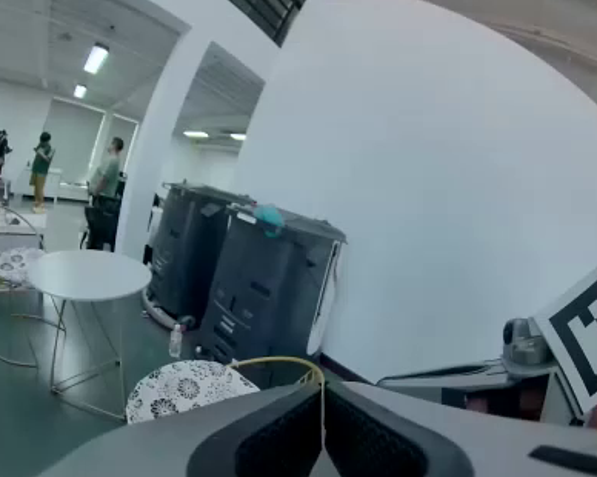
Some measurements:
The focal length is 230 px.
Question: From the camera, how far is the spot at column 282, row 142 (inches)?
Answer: I'd say 91.5 in.

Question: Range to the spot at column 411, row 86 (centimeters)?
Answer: 164.1 cm, roughly.

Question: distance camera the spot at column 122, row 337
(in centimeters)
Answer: Close to 143.3 cm.

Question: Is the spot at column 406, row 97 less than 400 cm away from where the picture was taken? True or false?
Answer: true

